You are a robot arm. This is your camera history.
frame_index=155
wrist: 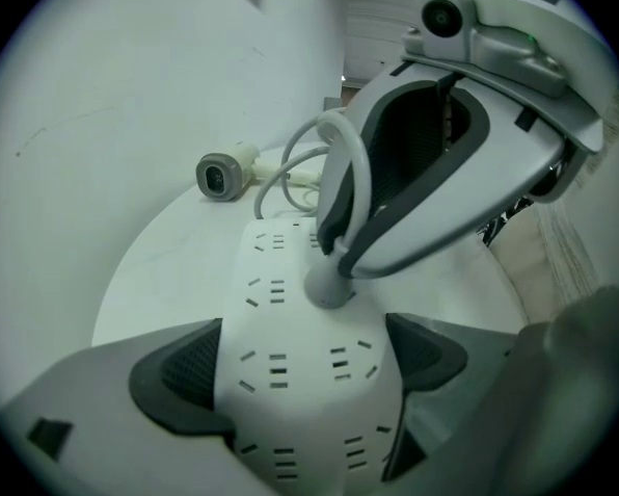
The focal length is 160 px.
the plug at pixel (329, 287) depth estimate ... 8cm
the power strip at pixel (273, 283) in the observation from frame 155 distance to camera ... 10cm
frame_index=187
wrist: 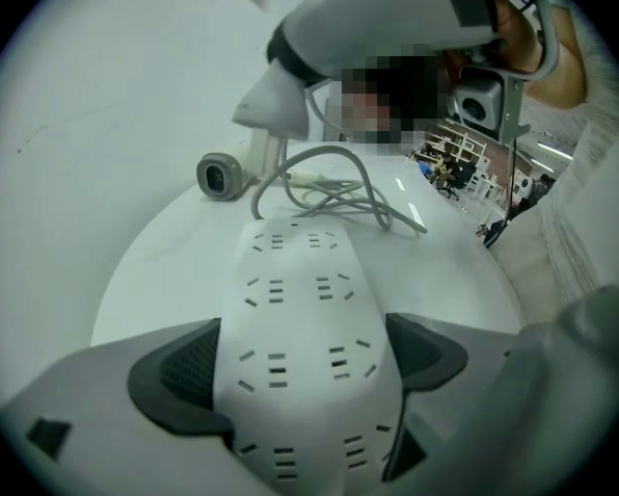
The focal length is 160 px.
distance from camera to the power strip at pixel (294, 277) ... 10cm
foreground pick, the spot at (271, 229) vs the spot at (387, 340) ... The spot at (387, 340)
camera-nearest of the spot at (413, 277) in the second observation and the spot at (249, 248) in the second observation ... The spot at (249, 248) in the second observation
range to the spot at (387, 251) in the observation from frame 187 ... 16cm
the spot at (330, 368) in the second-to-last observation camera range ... 7cm
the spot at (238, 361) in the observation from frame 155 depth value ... 6cm
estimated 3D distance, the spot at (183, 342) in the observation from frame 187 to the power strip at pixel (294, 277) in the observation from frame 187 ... 7cm
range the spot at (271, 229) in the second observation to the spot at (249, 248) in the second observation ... 2cm
